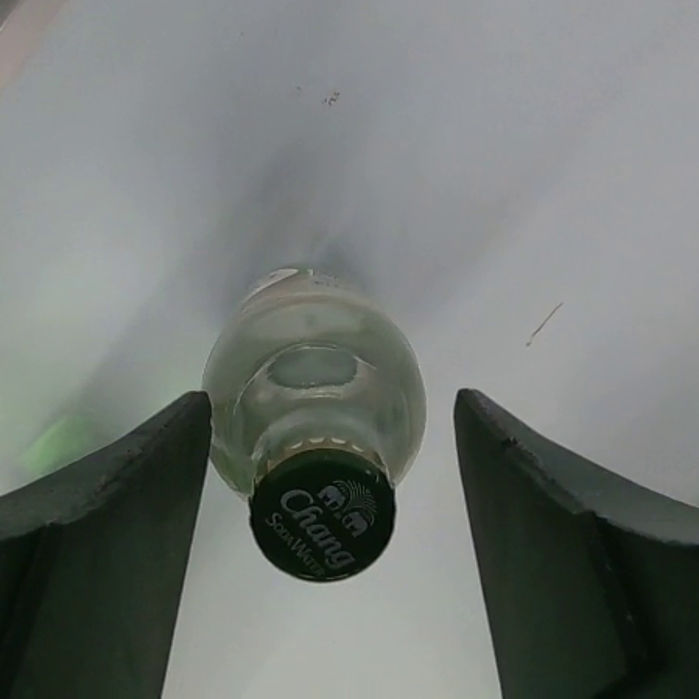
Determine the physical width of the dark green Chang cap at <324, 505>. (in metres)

0.027 metres

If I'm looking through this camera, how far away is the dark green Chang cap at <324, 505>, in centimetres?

11.2 centimetres

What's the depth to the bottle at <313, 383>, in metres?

0.145 metres

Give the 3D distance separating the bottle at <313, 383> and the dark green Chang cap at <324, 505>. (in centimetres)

3.9 centimetres

